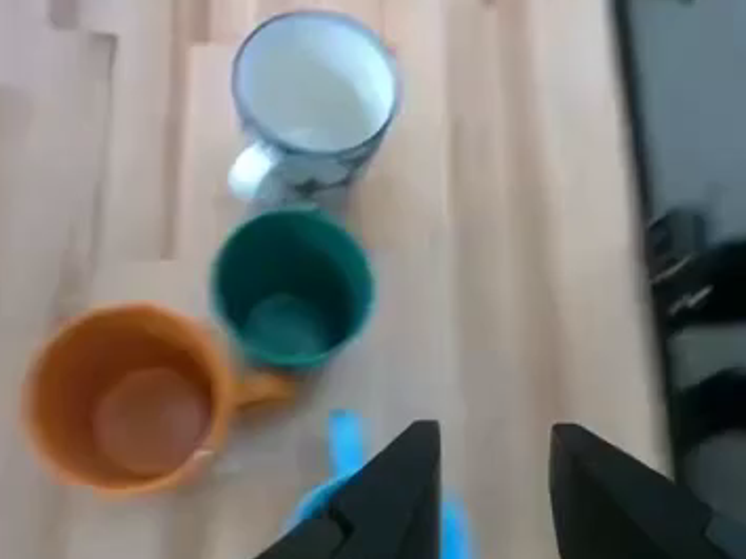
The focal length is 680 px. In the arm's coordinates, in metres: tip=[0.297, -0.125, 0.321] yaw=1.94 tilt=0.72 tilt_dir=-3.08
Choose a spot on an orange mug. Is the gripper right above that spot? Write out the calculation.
Orange mug: pixel (138, 395)
Where the gripper would land: (317, 533)
Offset right in the picture ≈ -0.108 m
Offset up in the picture ≈ 0.074 m
Picture right, in the arm's axes = (cos(yaw), sin(yaw)) = (cos(1.94), sin(1.94)) = (-0.361, 0.933)
Picture up, in the arm's axes = (-sin(yaw), cos(yaw)) = (-0.933, -0.361)
Move = offset right × picture right + offset up × picture up = -0.108 × (-0.361, 0.933) + 0.074 × (-0.933, -0.361) = (-0.030, -0.127) m
Goal = tip + move = (0.297, -0.125) + (-0.030, -0.127) = (0.267, -0.252) m
Length of the move = √((-0.030)² + (-0.127)²) = 0.130 m
Lined up (within 0.02 m)? 0.130 ≥ 0.02, so no
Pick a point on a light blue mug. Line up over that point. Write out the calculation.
Light blue mug: pixel (342, 427)
Where the gripper would land: (317, 533)
Offset right in the picture ≈ 0.003 m
Offset up in the picture ≈ 0.048 m
Picture right, in the arm's axes = (cos(yaw), sin(yaw)) = (cos(1.94), sin(1.94)) = (-0.361, 0.933)
Picture up, in the arm's axes = (-sin(yaw), cos(yaw)) = (-0.933, -0.361)
Move = offset right × picture right + offset up × picture up = 0.003 × (-0.361, 0.933) + 0.048 × (-0.933, -0.361) = (-0.046, -0.015) m
Goal = tip + move = (0.297, -0.125) + (-0.046, -0.015) = (0.251, -0.140) m
Length of the move = √((-0.046)² + (-0.015)²) = 0.048 m
Lined up to begin with (within 0.02 m)? 0.048 ≥ 0.02, so no
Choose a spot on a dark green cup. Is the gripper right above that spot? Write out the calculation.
Dark green cup: pixel (291, 283)
Where the gripper would land: (317, 533)
Offset right in the picture ≈ -0.027 m
Offset up in the picture ≈ 0.144 m
Picture right, in the arm's axes = (cos(yaw), sin(yaw)) = (cos(1.94), sin(1.94)) = (-0.361, 0.933)
Picture up, in the arm's axes = (-sin(yaw), cos(yaw)) = (-0.933, -0.361)
Move = offset right × picture right + offset up × picture up = -0.027 × (-0.361, 0.933) + 0.144 × (-0.933, -0.361) = (-0.125, -0.077) m
Goal = tip + move = (0.297, -0.125) + (-0.125, -0.077) = (0.172, -0.202) m
Length of the move = √((-0.125)² + (-0.077)²) = 0.147 m
Lined up (within 0.02 m)? 0.147 ≥ 0.02, so no
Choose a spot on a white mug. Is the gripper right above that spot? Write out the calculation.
White mug: pixel (315, 72)
Where the gripper would land: (317, 533)
Offset right in the picture ≈ -0.025 m
Offset up in the picture ≈ 0.229 m
Picture right, in the arm's axes = (cos(yaw), sin(yaw)) = (cos(1.94), sin(1.94)) = (-0.361, 0.933)
Picture up, in the arm's axes = (-sin(yaw), cos(yaw)) = (-0.933, -0.361)
Move = offset right × picture right + offset up × picture up = -0.025 × (-0.361, 0.933) + 0.229 × (-0.933, -0.361) = (-0.205, -0.106) m
Goal = tip + move = (0.297, -0.125) + (-0.205, -0.106) = (0.092, -0.231) m
Length of the move = √((-0.205)² + (-0.106)²) = 0.231 m
Lined up (within 0.02 m)? 0.231 ≥ 0.02, so no
